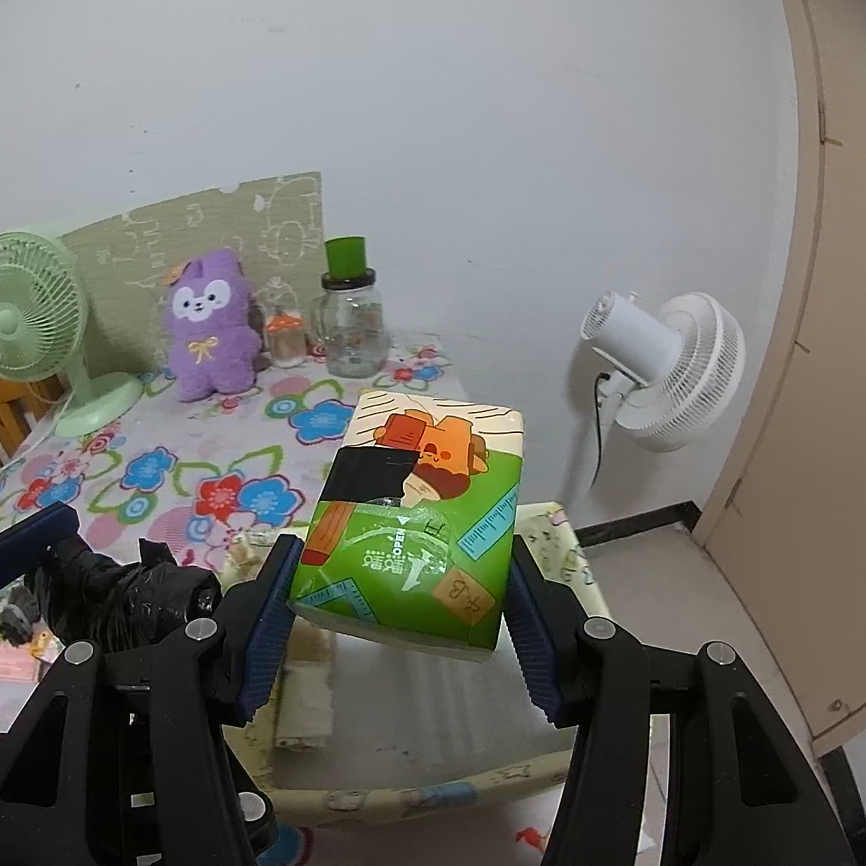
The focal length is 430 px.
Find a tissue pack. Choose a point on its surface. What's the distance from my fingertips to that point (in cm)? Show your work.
Where the fingertips would meet: pixel (403, 555), depth ~ 12.9 cm
Tissue pack: pixel (413, 516), depth ~ 10.7 cm
Forward = object depth - fingertip depth = 10.7 - 12.9 = -2.2 cm
Right of the fingertips ~ 0.2 cm
Down from the fingertips ~ -1.6 cm
Straight-line distance = sqrt(forward**2 + right**2 + down**2) = sqrt((-2.2)**2 + 0.2**2 + (-1.6)**2) = 2.7 cm
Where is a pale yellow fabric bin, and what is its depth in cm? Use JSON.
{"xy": [425, 777], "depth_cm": 19.0}
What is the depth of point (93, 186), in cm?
47.1
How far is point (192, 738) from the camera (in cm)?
4.7
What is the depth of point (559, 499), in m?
1.008
